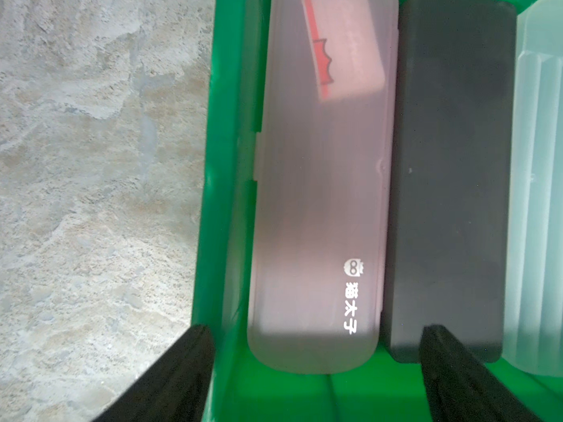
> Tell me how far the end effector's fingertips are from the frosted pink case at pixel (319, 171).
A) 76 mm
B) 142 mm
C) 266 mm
A)
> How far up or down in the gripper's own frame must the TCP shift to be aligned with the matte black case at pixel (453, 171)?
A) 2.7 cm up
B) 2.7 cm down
A)
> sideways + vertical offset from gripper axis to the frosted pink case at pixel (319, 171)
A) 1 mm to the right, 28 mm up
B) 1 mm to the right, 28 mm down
A)
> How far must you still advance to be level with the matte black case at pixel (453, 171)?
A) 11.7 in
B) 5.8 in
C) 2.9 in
C)
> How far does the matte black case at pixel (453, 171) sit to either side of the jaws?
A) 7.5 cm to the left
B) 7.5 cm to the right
B)
